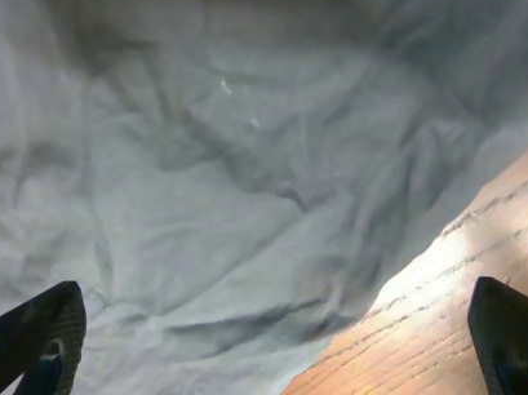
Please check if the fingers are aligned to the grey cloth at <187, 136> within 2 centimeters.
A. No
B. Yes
A
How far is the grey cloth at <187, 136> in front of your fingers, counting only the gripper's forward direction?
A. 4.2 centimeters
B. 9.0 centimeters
B
